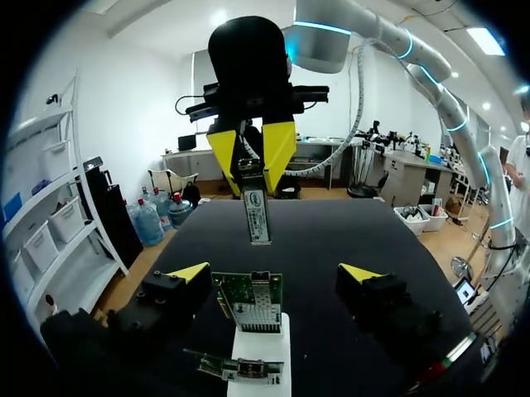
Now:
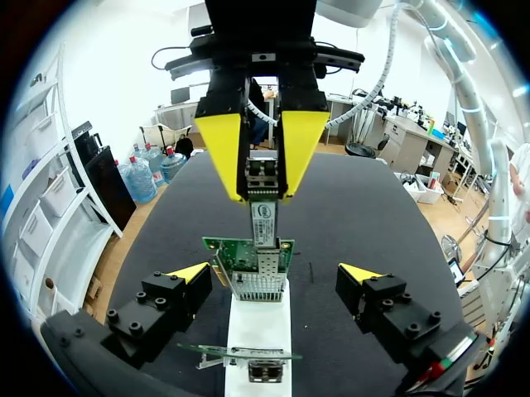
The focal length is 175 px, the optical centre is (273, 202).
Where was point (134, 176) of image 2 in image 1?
[142, 218]
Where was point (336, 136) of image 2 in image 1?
[338, 179]
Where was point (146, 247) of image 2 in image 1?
hidden
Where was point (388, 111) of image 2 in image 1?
[386, 147]
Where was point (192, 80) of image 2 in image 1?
[199, 128]
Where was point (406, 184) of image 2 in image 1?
[409, 217]
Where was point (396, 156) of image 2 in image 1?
[397, 191]
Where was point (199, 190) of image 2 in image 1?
[207, 236]
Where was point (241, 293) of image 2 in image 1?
[242, 323]
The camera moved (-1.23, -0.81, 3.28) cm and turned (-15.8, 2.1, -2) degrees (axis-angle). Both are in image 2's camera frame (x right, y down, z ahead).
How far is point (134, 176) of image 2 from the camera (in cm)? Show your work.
Same point in image 1: (142, 218)
Lens distortion: too large to triangulate
Depth ~ 124.4 cm
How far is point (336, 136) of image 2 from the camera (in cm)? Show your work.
Same point in image 1: (338, 179)
Lens distortion: too large to triangulate
Depth ~ 272.9 cm
